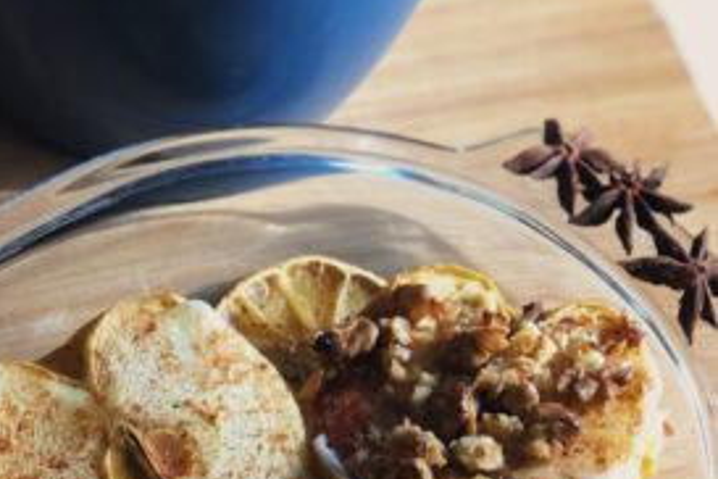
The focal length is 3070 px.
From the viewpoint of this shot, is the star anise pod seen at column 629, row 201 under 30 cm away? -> Nope
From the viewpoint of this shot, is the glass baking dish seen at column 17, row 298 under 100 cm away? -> Yep
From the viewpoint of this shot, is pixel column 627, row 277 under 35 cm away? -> Nope
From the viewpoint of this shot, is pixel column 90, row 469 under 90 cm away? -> Yep
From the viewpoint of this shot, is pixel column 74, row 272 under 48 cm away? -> Nope
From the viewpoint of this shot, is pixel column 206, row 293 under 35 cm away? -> Nope
